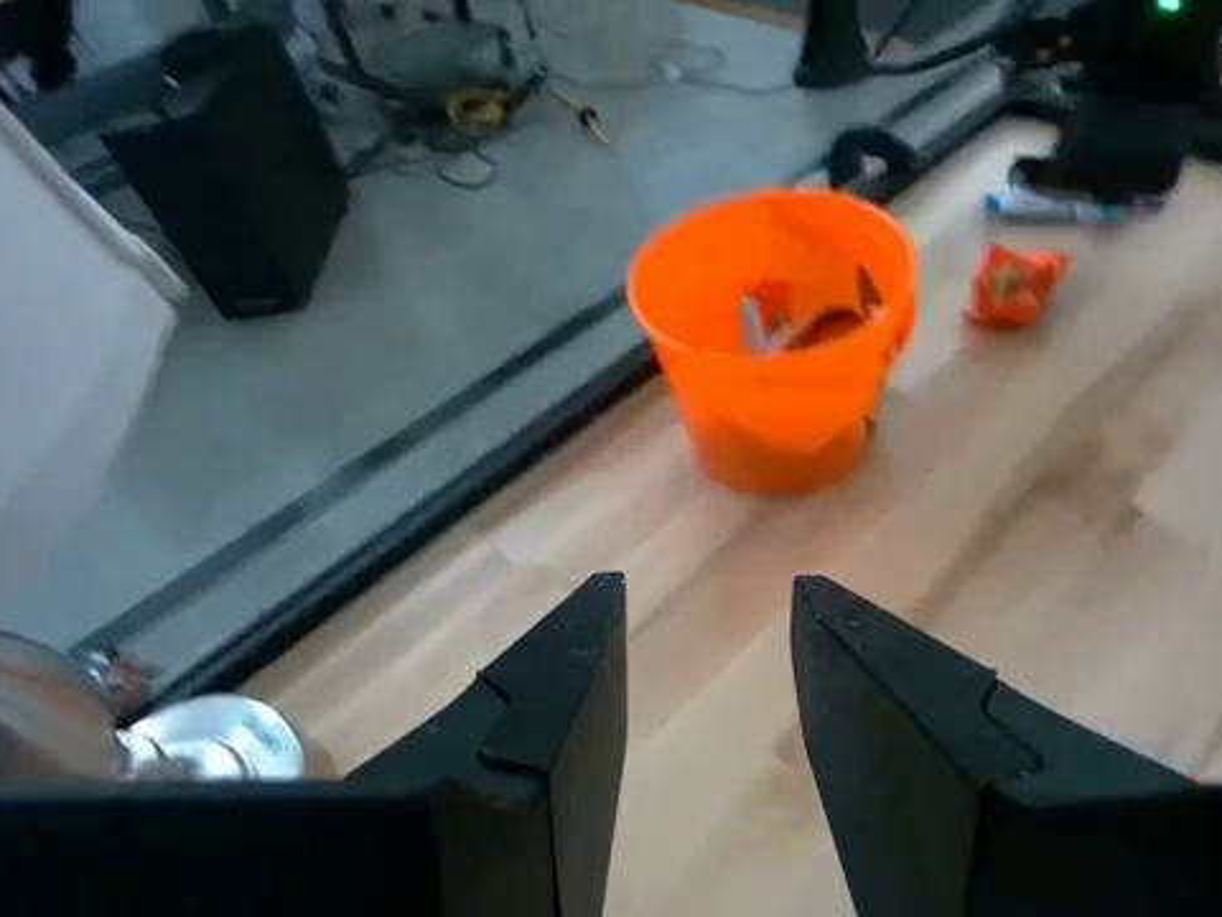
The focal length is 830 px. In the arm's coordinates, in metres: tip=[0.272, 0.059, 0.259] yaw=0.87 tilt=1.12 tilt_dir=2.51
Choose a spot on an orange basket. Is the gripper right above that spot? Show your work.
Orange basket: pixel (785, 250)
Going straight down, the gripper lands: below the image
Error right in the image ≈ 0.053 m
Error up in the image ≈ 0.365 m
Image right, in the arm's axes = (cos(yaw), sin(yaw)) = (cos(0.87), sin(0.87)) = (0.645, 0.764)
Image up, in the arm's axes = (-sin(yaw), cos(yaw)) = (-0.764, 0.645)
Move = error right × image right + error up × image up = 0.053 × (0.645, 0.764) + 0.365 × (-0.764, 0.645) = (-0.245, 0.276) m
Target = tip + move = (0.272, 0.059) + (-0.245, 0.276) = (0.027, 0.335) m
Length of the move = √((-0.245)² + 0.276²) = 0.369 m
Lined up (within 0.02 m)? 0.369 ≥ 0.02, so no
